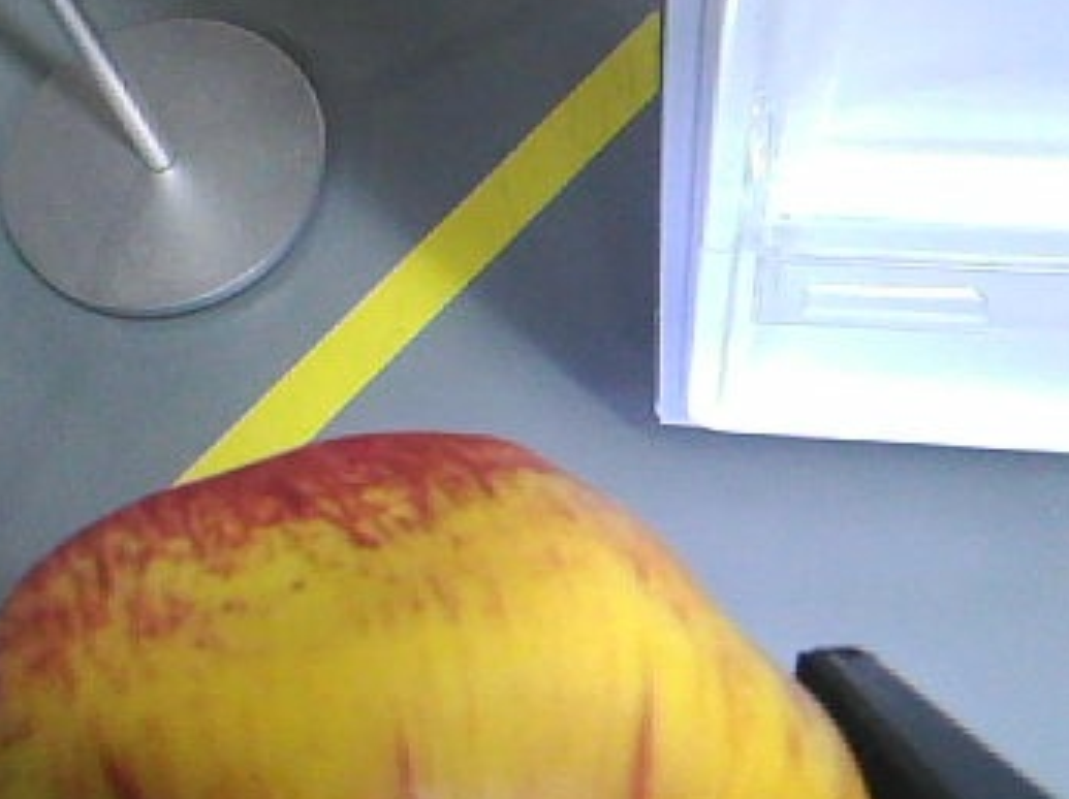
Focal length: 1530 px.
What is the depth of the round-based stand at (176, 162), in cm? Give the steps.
True size ≈ 27.1 cm
Endpoints: (29, 261), (302, 78)
Size in the image = sqrt((302 - 29)^2 + (261 - 78)^2) = 329 px
Distance = focal length * true size / size in the image = 1530 * 27.1 / 329 = 126.0 cm
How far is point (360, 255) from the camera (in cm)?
124.1
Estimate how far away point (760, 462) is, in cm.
111.4
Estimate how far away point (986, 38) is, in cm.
58.1
